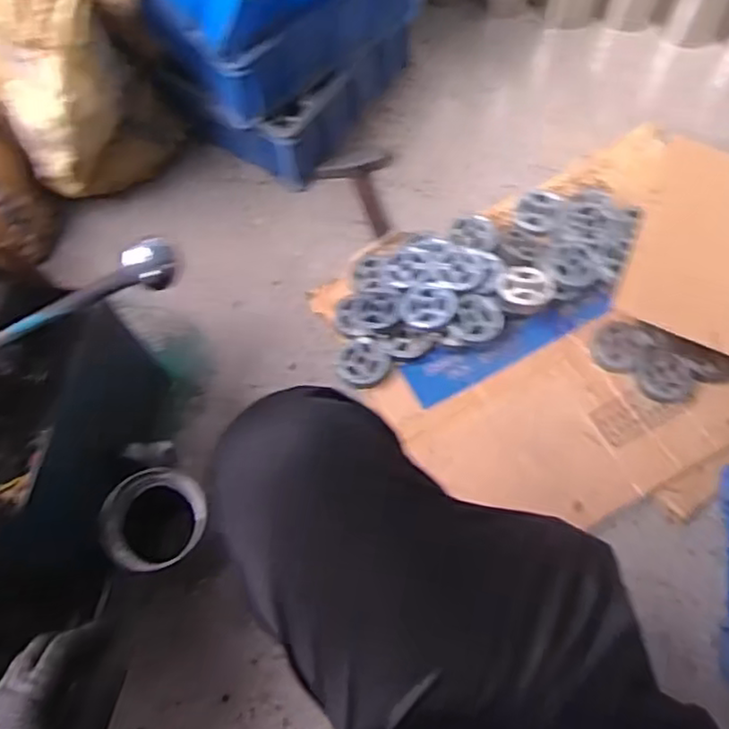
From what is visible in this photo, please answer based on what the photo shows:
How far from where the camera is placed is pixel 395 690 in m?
0.470

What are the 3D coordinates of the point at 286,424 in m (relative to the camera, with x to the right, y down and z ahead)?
(-0.057, 0.044, 0.499)

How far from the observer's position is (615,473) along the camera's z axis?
0.968 m

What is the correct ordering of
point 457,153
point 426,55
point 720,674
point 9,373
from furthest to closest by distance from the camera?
point 426,55 → point 457,153 → point 720,674 → point 9,373

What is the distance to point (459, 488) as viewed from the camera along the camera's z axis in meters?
0.988

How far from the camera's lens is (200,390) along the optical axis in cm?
106.0

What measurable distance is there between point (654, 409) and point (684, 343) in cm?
11.3

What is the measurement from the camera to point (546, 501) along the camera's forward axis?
0.971 meters

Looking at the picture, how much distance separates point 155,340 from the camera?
1093mm

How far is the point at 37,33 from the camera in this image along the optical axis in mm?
787

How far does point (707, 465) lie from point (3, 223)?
1.141 m

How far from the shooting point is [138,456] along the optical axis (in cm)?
93.7

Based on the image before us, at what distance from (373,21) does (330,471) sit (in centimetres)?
88.9

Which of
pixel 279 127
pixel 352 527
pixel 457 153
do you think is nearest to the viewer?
pixel 352 527

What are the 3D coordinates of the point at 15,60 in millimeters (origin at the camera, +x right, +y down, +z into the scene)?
(-452, -394, 881)

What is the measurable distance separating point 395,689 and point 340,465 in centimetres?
15.8

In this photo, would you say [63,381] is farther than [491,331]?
No

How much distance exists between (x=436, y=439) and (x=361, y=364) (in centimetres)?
16.2

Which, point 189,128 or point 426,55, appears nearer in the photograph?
point 189,128

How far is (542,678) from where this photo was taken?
46.7 centimetres

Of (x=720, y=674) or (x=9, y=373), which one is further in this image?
(x=720, y=674)

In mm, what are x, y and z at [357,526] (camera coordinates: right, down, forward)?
(-5, 116, 487)

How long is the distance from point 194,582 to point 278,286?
1.625 feet
